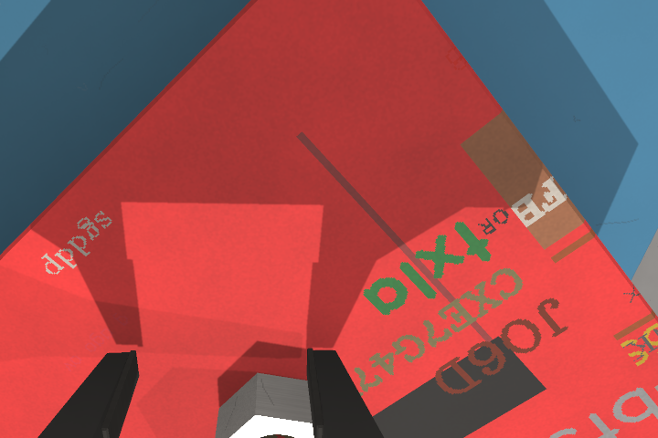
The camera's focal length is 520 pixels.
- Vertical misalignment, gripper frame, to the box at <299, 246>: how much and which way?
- 1.1 inches up.
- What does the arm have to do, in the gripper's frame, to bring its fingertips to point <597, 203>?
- 5.4 inches to the right; 0.1 inches up; 3.5 inches forward.
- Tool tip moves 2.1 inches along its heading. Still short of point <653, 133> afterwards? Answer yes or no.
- Yes.
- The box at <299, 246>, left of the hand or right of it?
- Right.
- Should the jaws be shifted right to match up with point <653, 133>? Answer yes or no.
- Yes.
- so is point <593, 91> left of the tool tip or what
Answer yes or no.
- No.
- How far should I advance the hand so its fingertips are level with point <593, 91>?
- 3.4 inches.
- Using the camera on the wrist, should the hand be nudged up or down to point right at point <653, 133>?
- Up.
